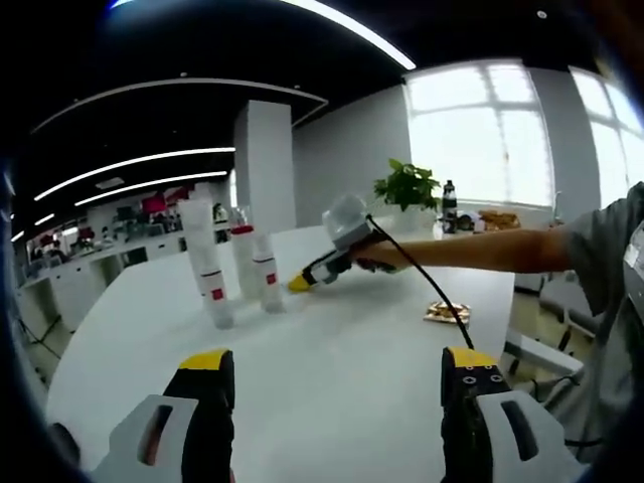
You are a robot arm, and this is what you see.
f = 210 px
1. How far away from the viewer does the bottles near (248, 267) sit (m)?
roughly 0.358 m
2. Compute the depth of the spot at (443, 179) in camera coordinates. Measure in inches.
roughly 85.1 in
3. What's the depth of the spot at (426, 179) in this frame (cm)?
roughly 98.0 cm
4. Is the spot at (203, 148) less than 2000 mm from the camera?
nope
